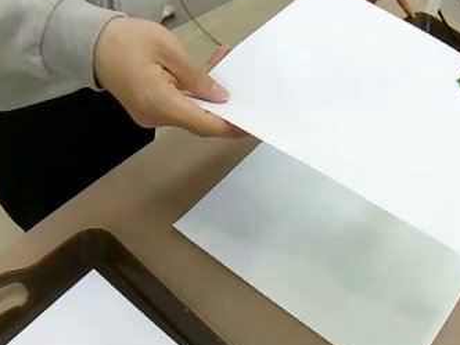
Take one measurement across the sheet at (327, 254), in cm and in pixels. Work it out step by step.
Real size ≈ 30.1 cm
Edge pixels: (220, 183), (439, 329)
Size in pixels = √((439 − 220)² + (329 − 183)²) = 263 px
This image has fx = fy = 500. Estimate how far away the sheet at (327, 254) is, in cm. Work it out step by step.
Distance = focal length × real size / size in pixels = 500 × 30.1 / 263 = 57.2 cm
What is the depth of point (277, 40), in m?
0.42
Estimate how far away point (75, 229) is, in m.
0.52
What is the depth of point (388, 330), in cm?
51.3
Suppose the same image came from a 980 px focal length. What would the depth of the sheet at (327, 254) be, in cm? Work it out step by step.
Distance = focal length × real size / size in pixels = 980 × 30.1 / 263 = 112.2 cm
